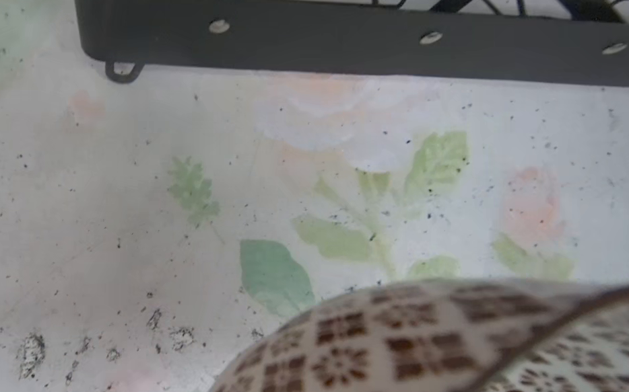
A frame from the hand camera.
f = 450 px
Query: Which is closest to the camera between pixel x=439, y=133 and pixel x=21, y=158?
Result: pixel x=21, y=158
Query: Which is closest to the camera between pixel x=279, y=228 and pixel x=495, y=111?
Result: pixel x=279, y=228
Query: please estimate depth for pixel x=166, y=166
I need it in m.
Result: 0.220
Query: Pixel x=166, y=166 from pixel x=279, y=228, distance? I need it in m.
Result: 0.066
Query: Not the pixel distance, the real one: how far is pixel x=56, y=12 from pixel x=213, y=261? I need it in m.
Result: 0.144
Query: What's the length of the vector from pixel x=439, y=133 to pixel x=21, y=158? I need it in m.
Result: 0.231
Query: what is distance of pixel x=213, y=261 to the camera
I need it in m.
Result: 0.221
